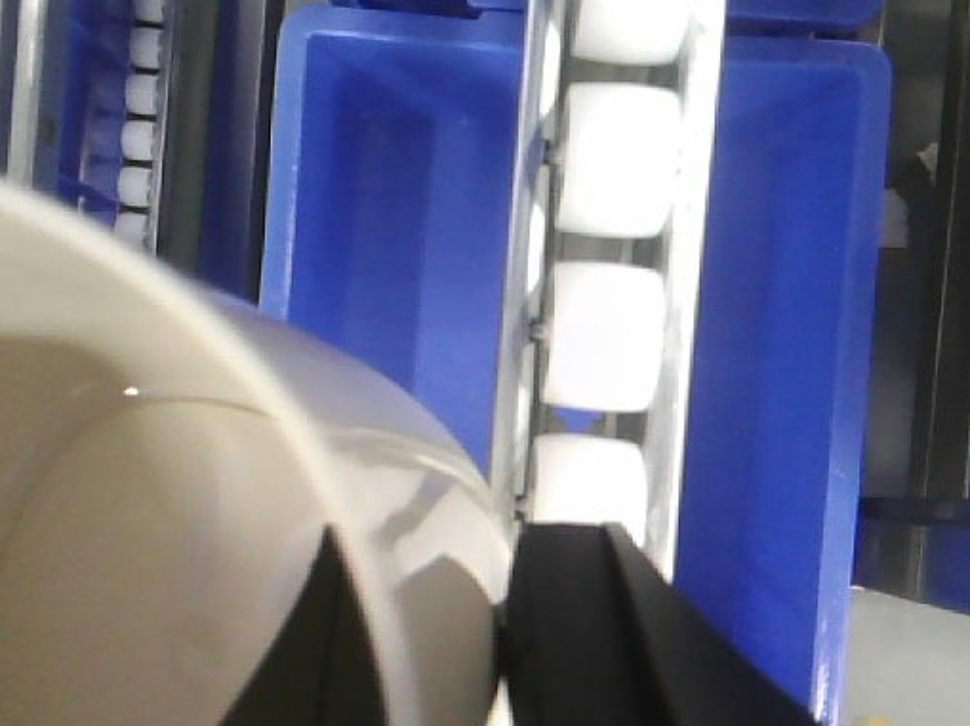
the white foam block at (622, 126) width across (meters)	0.024
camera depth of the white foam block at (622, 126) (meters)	0.197
